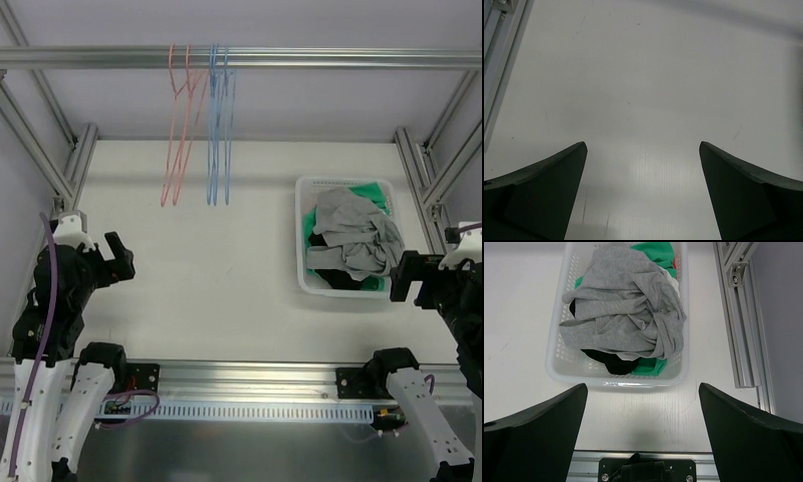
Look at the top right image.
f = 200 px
Is the bare table @ 642,145 less than 10 inches from the camera?
1: Yes 2: No
Answer:
2
From where this photo was taken, how far away is the surface at 563,177?
1: 2.3 inches 2: 1.2 inches 3: 8.0 inches 4: 4.3 inches
Answer:
4
depth from camera for the surface at 625,56
1: 15.7 inches 2: 6.3 inches 3: 10.0 inches 4: 4.0 inches
Answer:
1
